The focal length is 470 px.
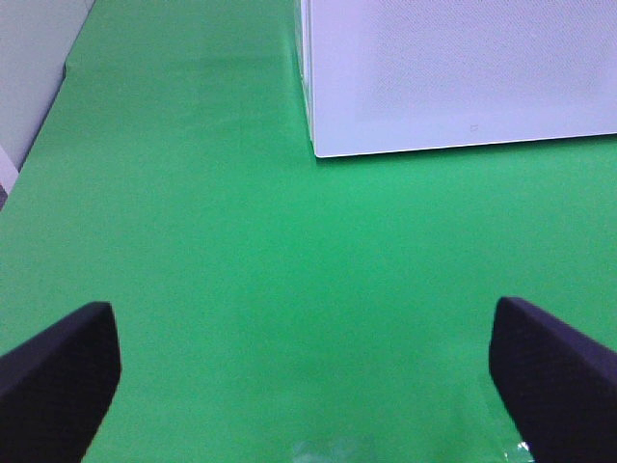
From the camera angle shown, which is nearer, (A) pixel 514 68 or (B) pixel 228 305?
(B) pixel 228 305

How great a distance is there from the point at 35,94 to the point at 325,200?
435mm

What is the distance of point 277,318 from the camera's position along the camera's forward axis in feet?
1.391

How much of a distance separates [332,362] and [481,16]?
0.339 meters

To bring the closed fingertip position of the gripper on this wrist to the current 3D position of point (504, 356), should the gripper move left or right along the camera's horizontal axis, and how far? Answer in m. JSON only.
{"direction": "right", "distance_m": 0.048}

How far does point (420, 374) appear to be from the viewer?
38.4 cm

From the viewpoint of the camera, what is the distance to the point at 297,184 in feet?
1.765

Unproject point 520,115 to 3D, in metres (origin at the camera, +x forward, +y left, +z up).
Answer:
(0.529, -0.235, 0.105)

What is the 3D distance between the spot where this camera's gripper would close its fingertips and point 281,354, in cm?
29.4

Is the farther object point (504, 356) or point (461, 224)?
point (461, 224)

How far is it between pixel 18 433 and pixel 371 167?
49.6 centimetres

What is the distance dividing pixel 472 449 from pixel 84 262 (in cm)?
38.2

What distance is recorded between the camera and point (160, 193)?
53.7cm

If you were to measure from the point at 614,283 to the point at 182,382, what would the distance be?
1.278ft

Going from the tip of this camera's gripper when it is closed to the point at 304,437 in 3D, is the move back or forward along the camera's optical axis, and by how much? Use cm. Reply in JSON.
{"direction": "forward", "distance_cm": 23.5}

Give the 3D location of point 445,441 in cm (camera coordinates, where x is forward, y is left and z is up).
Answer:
(35.0, -10.1, -16.8)

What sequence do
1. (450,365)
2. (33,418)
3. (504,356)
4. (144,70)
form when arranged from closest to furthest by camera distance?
1. (33,418)
2. (504,356)
3. (450,365)
4. (144,70)

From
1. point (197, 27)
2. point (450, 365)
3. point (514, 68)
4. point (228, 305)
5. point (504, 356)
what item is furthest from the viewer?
point (197, 27)

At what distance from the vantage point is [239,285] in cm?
44.9

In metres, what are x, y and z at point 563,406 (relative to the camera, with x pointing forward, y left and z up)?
(0.093, -0.050, -0.038)

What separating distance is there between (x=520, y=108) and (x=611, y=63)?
0.310 feet

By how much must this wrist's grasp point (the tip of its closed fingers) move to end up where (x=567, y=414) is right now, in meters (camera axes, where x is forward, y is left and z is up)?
(-0.029, -0.050, -0.007)

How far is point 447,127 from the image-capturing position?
53.2 cm

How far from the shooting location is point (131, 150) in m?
0.590

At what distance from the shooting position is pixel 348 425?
360 mm

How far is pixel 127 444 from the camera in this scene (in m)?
0.358

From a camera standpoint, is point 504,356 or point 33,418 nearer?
point 33,418
